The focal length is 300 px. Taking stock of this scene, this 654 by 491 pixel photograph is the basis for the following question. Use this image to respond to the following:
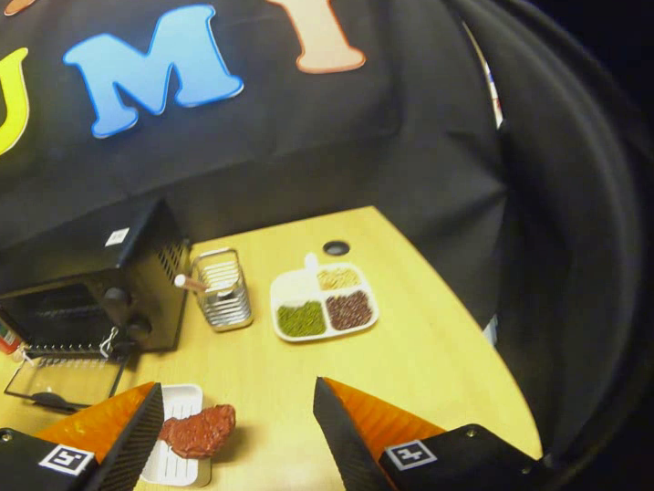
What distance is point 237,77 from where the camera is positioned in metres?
0.459

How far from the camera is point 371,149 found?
611 mm

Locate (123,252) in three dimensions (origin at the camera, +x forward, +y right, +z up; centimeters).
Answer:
(29.7, -24.9, -0.7)

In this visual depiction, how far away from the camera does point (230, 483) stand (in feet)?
0.666

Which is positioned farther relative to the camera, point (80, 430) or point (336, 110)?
point (336, 110)

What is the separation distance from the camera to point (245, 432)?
26.6 centimetres

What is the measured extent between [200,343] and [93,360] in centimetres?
20.3

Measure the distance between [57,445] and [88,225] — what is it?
0.501 m

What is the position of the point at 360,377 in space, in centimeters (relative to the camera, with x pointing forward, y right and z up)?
(33.0, 5.3, -18.1)

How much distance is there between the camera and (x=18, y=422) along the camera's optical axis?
191 mm

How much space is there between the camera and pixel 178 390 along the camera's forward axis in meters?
0.286

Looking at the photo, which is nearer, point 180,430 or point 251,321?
point 180,430

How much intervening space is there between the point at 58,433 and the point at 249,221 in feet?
1.964

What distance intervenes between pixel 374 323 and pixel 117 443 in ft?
1.230

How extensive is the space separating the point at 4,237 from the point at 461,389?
1040 mm

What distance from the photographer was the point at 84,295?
31.2 cm

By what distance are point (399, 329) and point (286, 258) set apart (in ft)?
0.884

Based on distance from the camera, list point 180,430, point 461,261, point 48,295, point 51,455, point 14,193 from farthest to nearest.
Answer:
point 461,261
point 14,193
point 48,295
point 180,430
point 51,455

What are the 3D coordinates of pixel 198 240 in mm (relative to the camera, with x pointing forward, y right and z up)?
(615, -289, 15)

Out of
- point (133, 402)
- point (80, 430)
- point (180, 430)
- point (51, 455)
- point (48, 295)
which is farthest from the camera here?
point (48, 295)

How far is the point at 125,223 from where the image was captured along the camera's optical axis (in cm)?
37.5

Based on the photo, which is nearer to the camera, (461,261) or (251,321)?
(251,321)

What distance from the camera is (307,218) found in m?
0.665
